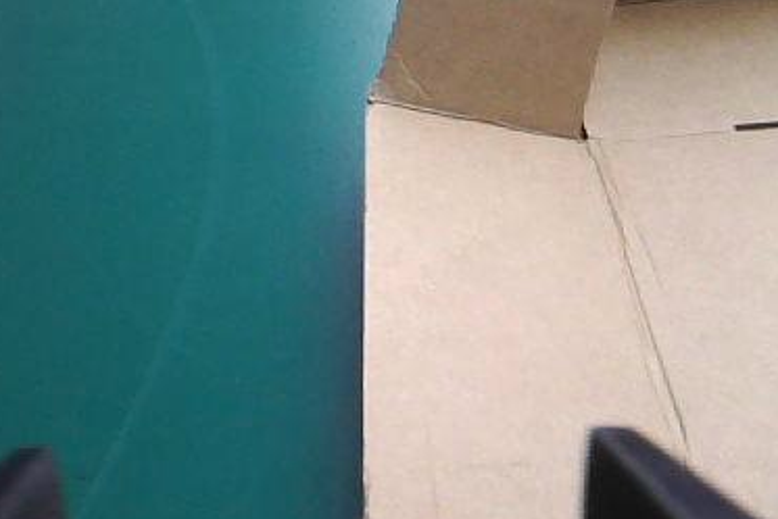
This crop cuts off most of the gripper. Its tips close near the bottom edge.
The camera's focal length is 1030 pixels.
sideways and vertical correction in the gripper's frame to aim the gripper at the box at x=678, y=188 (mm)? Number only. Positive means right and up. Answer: 151, -57
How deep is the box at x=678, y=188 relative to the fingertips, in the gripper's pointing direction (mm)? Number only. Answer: 301
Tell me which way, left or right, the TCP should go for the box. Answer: right
